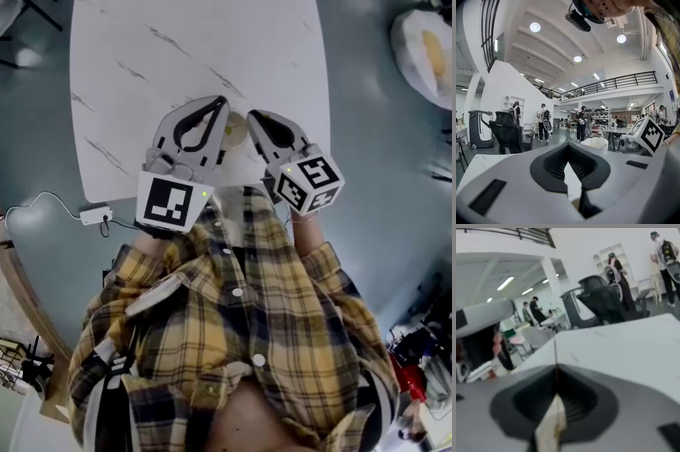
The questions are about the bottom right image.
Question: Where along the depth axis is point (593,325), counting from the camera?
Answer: 2.6 m

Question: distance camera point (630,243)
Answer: 1.9 m

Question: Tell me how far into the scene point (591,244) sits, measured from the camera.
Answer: 2.3 m

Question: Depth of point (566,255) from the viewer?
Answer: 2.8 m

